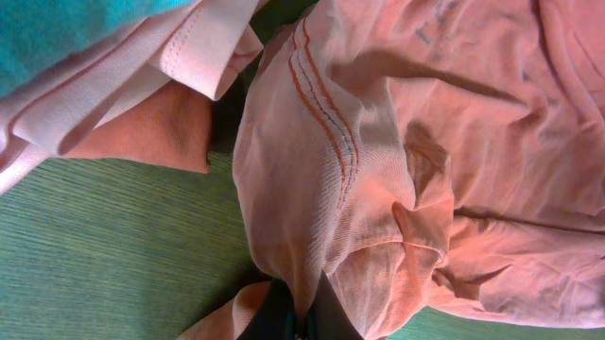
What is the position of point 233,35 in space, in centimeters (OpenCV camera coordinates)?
(-2.4, -4.6, 10.4)

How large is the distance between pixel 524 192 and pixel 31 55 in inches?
12.66

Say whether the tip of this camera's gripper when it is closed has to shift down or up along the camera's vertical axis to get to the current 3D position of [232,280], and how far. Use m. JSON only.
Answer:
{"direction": "down", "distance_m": 0.038}

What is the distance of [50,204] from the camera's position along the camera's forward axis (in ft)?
0.498

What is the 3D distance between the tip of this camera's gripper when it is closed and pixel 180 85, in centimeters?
9.8

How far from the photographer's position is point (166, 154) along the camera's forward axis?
142mm

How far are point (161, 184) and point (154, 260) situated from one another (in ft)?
0.148

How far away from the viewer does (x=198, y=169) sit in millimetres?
155

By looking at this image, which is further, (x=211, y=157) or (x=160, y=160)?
(x=211, y=157)

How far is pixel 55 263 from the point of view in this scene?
6.21 inches

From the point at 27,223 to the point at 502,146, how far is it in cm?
31.5

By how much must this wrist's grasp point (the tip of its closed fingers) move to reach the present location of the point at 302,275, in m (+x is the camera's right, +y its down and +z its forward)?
(0.001, -0.006, -0.014)

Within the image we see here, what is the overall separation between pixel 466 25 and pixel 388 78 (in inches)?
2.83

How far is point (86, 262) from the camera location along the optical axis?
163 millimetres

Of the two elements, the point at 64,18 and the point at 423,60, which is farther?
the point at 423,60

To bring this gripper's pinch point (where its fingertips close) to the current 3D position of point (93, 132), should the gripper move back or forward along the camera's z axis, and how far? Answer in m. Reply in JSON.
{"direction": "forward", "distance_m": 0.029}

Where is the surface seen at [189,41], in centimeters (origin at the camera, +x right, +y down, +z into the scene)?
(-3.7, -4.2, 9.8)

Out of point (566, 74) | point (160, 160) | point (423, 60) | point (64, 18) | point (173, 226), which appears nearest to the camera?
point (64, 18)

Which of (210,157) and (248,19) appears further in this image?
(210,157)

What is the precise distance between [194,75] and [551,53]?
0.262 m

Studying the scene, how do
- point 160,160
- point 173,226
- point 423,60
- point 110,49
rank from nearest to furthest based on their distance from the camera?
point 110,49 < point 160,160 < point 173,226 < point 423,60

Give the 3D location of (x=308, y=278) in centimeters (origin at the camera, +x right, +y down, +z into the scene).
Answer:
(0.1, 2.8, 7.9)

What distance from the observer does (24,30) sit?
65 millimetres

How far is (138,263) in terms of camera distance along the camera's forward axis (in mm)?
174

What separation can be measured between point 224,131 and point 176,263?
83 millimetres

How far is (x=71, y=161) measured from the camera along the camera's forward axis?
15.1 centimetres

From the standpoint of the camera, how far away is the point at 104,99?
0.294 ft
